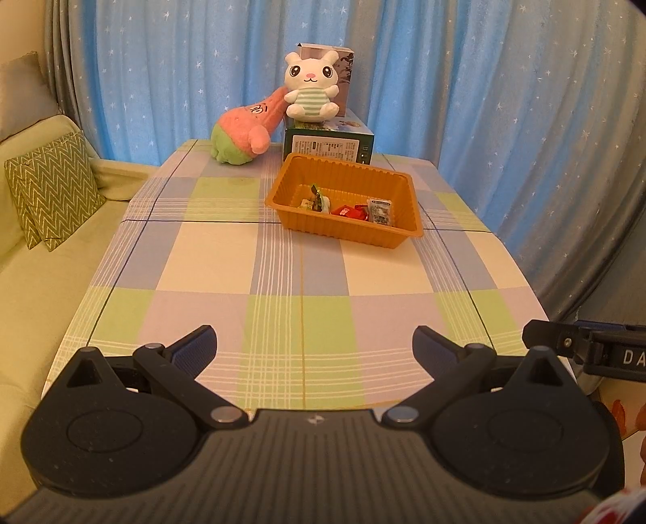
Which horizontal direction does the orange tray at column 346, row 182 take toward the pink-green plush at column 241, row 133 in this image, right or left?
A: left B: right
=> A
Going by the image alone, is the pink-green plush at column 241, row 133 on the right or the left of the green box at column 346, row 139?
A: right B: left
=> B
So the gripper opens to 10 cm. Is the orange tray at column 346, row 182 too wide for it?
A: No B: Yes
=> B
